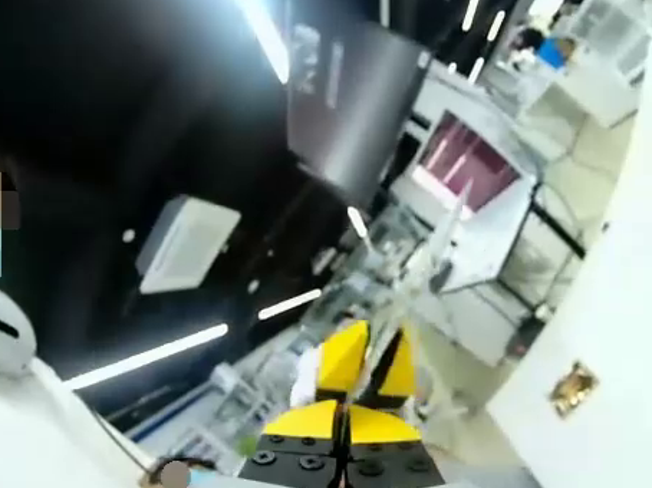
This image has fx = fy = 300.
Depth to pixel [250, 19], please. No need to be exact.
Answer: 5 ft
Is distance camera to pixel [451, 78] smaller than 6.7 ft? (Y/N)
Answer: N
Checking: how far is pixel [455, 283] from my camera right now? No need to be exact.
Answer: 2 ft
